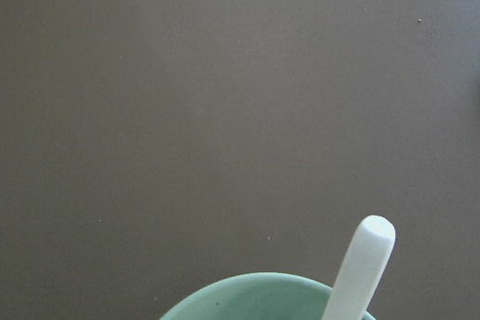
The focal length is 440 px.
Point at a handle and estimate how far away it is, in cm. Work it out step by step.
Pixel: (356, 283)
Edge pixels: (336, 278), (374, 293)
Span in pixels = √((374 - 336)² + (293 - 278)²) = 41 px
Real span ≈ 1.7 cm
Depth = focal length × real span / span in pixels = 440 × 1.7 / 41 = 18.2 cm
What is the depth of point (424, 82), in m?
0.310
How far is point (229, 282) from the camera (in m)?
0.203
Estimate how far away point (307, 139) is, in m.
0.294
